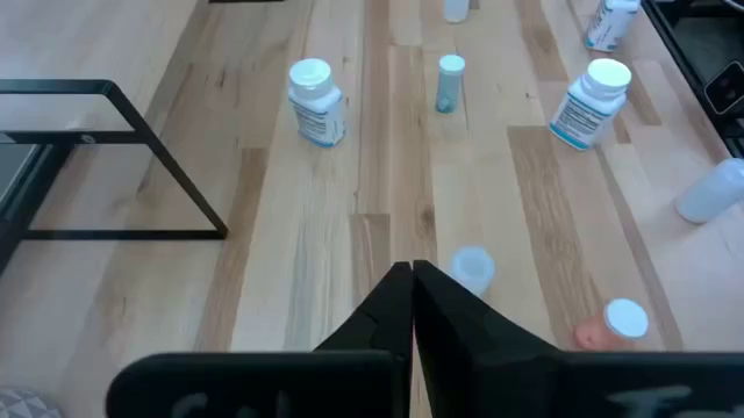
Compute the lateral displacement of the white-capped bottle @ (x=714, y=193) from the center of the fingertips. [cm]
right: 29

What's the move from fingertips to the white bottle @ (x=593, y=102), per gripper axis? [cm]
right: 20 / up: 3 / forward: 27

How far in the gripper's pointing direction does the white-capped bottle @ (x=714, y=193) lie beyond the fingertips? [cm] Number only.
22

